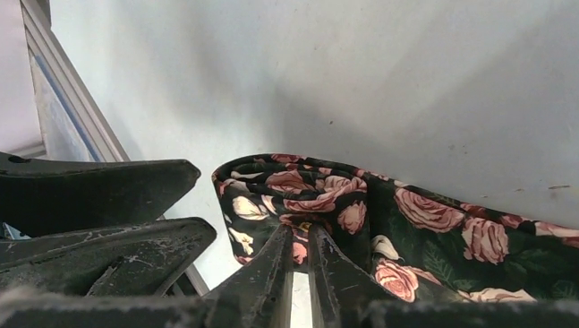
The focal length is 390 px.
Relative to the camera, is the surface at (407, 127) farther off than the surface at (53, 116)? Write 1 for yes and 0 for no. 0
is the surface at (82, 188) closer than 10 centimetres to the camera
Write 1 for yes and 0 for no. 0
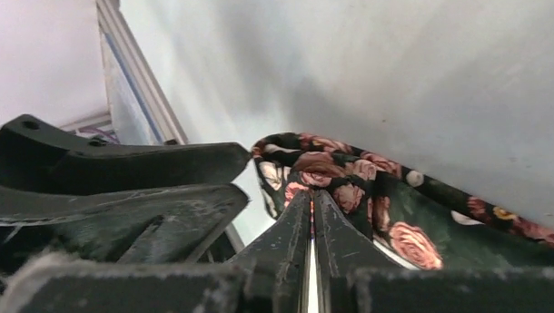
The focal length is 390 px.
Relative to the camera, is the surface at (119, 124) farther off than the surface at (188, 4)? Write 1 for yes and 0 for no. 1
is the surface at (32, 123) closer than 10 centimetres to the camera
Write 1 for yes and 0 for no. 0
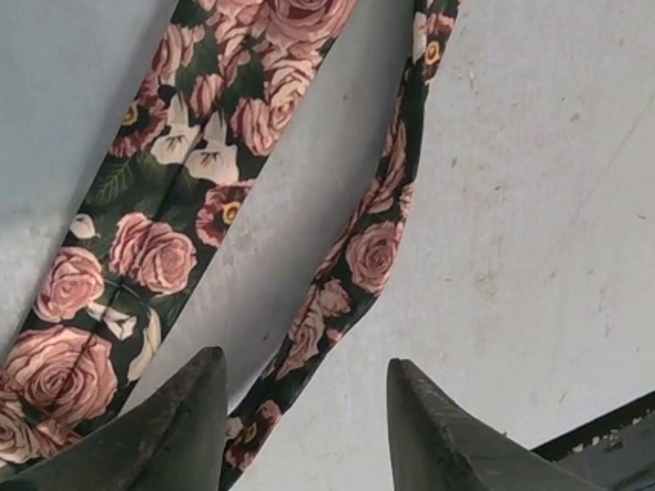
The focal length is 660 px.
Relative to the camera, is the surface at (467, 152) farther off than the surface at (441, 39)? Write 1 for yes and 0 for no. 1
is the surface at (618, 114) closer than 40 centimetres to the camera
Write 1 for yes and 0 for no. 1
